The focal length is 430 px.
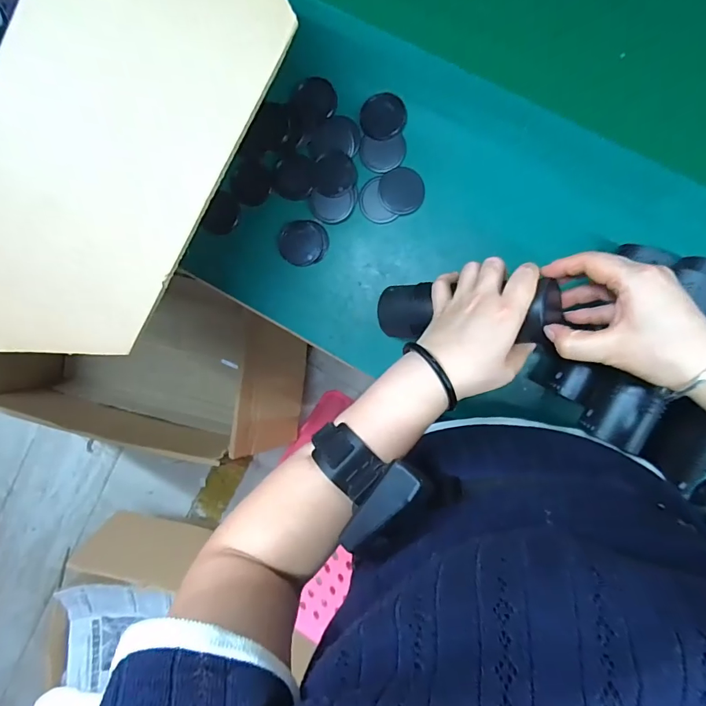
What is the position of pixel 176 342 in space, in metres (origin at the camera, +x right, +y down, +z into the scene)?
(-0.497, -0.028, 1.196)

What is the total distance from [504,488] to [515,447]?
0.229 feet

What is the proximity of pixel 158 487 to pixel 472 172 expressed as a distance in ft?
4.307

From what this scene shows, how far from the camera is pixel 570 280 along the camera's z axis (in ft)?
1.165

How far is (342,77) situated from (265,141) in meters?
0.113

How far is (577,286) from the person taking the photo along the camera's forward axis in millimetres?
354

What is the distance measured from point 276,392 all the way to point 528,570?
0.855m

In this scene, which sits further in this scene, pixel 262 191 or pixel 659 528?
pixel 262 191

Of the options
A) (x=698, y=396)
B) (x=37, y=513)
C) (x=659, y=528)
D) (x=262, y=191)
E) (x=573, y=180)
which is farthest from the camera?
(x=37, y=513)

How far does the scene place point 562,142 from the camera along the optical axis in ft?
1.494

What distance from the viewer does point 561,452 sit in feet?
1.166

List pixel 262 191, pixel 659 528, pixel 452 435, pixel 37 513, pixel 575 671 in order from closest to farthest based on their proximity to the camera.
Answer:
pixel 575 671 < pixel 659 528 < pixel 452 435 < pixel 262 191 < pixel 37 513

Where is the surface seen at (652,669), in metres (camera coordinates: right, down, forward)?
(0.095, 0.100, 0.135)

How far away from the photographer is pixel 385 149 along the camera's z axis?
478 millimetres

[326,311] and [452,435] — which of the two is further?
[326,311]

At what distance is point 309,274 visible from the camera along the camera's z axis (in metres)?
0.509

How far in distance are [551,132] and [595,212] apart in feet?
0.325

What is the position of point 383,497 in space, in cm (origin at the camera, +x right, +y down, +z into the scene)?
(2.1, 9.6, 28.3)

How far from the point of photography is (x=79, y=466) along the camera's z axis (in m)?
1.405

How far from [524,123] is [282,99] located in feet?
0.882

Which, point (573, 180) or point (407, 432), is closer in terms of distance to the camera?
point (407, 432)

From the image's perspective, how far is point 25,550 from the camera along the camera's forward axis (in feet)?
4.783

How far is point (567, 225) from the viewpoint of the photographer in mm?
463
